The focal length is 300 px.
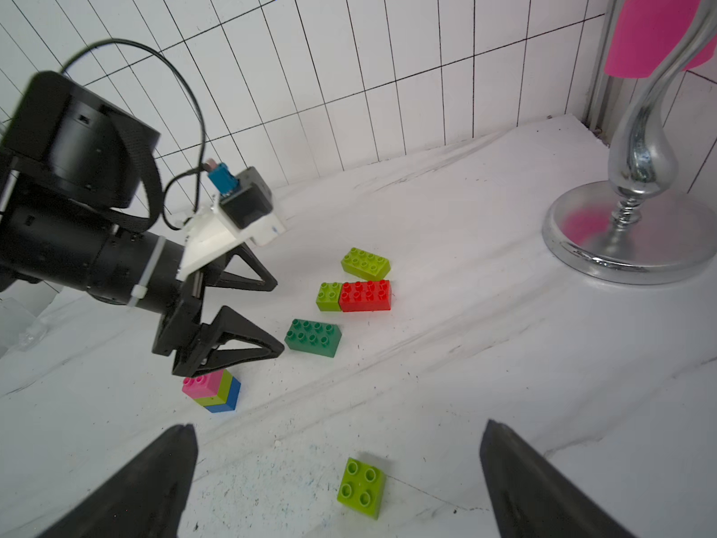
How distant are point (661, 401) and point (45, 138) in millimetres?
481

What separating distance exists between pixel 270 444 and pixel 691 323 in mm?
413

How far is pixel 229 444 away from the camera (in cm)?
31.8

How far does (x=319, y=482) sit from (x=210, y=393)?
14.3 centimetres

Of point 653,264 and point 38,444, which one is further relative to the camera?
point 38,444

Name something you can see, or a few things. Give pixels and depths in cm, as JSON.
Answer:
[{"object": "lone lime brick", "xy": [361, 487], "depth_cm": 25.2}]

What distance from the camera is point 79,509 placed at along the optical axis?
0.059 meters

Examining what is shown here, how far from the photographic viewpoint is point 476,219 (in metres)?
0.458

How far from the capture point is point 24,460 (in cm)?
36.6

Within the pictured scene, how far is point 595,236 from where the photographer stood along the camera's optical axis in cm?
36.4

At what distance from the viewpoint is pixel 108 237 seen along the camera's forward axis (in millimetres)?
209

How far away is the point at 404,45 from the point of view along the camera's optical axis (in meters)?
0.509

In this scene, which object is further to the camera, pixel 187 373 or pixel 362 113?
pixel 362 113

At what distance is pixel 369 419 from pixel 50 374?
548 millimetres

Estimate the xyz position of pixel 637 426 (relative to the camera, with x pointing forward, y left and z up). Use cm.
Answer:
(25.6, -22.0, -11.6)

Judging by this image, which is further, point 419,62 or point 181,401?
point 419,62

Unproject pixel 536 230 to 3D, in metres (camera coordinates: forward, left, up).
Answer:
(0.418, -0.233, 0.048)

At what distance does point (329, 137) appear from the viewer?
0.615m
